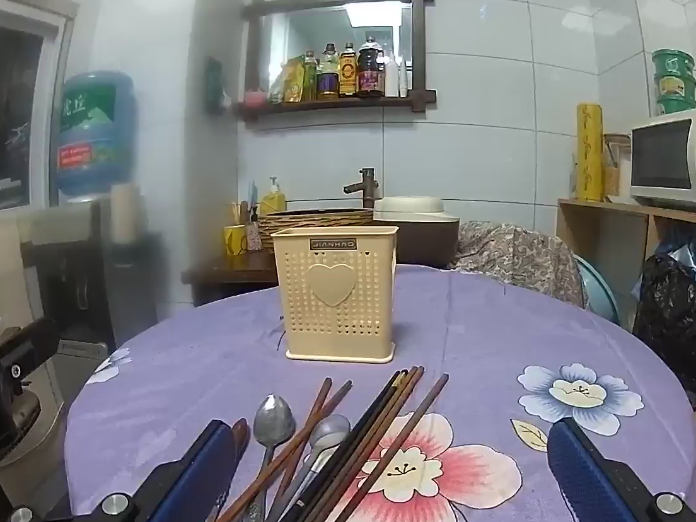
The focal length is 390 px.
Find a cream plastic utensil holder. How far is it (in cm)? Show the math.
Location: (335, 273)
Edges: (332, 360), (335, 227)
Apparent size = √((335 - 332)² + (360 - 227)²) = 133 px
Real size ≈ 15.9 cm
Depth = focal length · real size / apparent size = 390 · 15.9 / 133 = 46.6 cm
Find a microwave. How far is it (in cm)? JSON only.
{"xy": [678, 147], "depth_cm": 72.4}
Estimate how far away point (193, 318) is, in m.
0.607
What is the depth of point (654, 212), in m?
0.765
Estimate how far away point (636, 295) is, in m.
0.820
